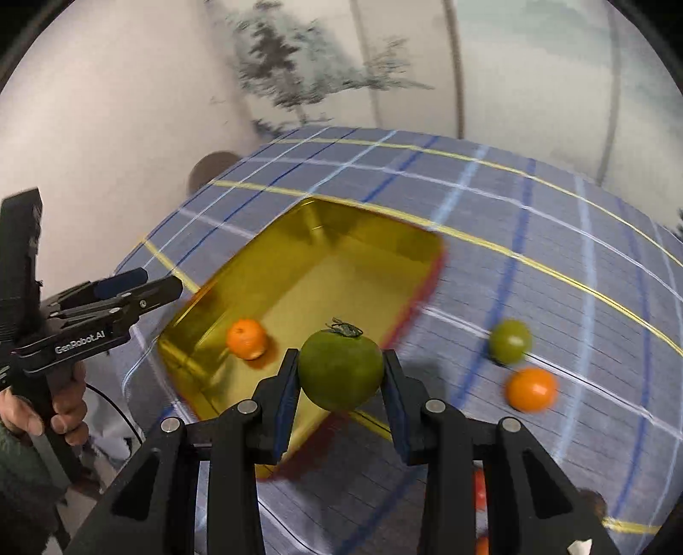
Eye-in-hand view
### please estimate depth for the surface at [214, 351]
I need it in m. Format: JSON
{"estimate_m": 0.24}

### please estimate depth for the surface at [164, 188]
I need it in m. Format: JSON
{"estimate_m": 1.30}

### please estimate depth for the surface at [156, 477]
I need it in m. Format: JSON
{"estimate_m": 0.04}

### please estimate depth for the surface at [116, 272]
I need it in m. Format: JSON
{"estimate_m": 0.42}

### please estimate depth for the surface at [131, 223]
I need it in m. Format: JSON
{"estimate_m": 1.22}

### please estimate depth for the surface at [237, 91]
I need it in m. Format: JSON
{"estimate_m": 1.32}

